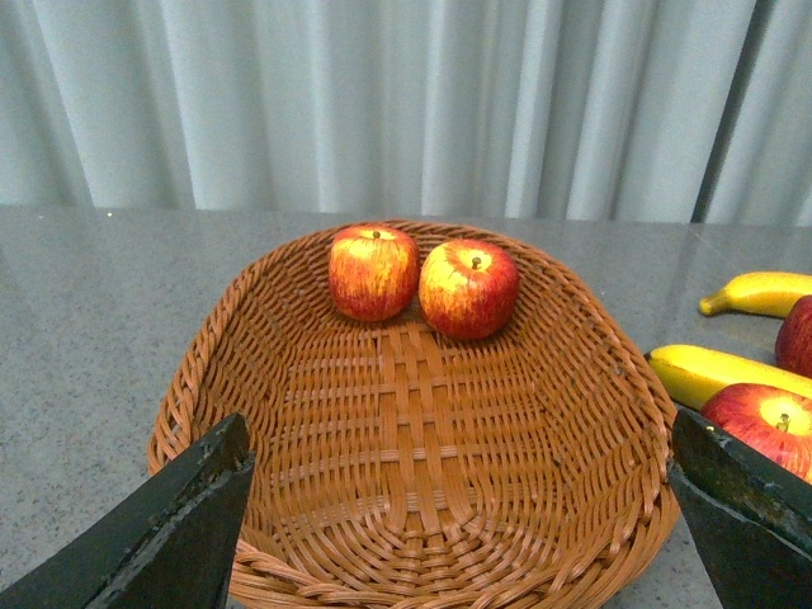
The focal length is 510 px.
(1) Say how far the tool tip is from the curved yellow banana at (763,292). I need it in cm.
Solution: 44.6
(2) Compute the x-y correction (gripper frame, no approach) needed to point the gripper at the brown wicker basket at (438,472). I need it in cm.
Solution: right: 0.9, then down: 14.0
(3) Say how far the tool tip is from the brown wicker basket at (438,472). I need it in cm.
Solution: 18.0
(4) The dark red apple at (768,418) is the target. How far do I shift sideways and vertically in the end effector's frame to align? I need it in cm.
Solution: right: 16.5, then down: 9.5
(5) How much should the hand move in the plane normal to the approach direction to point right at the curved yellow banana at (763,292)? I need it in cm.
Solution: right: 29.9, then down: 13.2
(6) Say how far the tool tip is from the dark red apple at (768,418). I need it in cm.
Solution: 21.7
